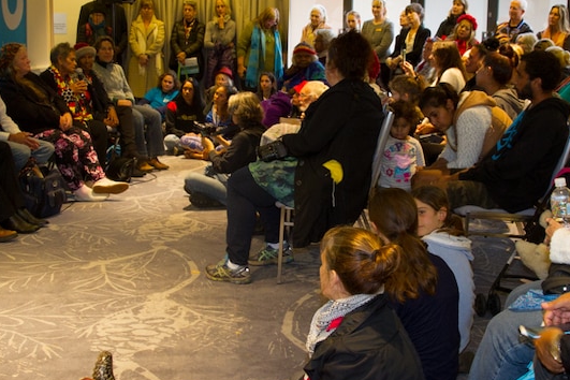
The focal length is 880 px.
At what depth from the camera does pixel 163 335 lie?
12.5 feet

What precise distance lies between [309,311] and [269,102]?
235cm

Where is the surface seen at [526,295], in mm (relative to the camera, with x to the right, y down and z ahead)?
(777, 340, 2820)

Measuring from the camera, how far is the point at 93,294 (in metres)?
4.36

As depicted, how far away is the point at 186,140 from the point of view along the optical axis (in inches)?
341

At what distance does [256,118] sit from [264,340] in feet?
5.90

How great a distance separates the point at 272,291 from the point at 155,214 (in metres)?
1.90

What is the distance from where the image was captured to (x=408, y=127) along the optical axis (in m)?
4.98

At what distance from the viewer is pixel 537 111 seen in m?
4.37

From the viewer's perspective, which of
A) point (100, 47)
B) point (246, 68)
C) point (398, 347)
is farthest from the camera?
point (246, 68)

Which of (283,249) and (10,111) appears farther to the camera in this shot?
(10,111)

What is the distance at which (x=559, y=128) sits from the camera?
14.3 feet

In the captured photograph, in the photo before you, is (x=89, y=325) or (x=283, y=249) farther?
(x=283, y=249)

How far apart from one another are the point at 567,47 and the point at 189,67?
4.33 metres

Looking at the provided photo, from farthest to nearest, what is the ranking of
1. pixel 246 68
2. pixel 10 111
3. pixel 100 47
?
pixel 246 68, pixel 100 47, pixel 10 111

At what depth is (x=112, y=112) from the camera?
7672mm

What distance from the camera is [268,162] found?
4644 millimetres

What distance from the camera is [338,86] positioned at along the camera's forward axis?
4466 millimetres

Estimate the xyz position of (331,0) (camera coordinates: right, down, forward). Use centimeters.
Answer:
(60, -246, 1149)

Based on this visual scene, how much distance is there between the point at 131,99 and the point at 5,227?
2.84 m

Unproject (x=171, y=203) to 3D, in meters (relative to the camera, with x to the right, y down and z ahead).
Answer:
(-0.85, 0.10, 6.55)

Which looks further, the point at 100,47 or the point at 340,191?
the point at 100,47

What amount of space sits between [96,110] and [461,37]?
3948mm
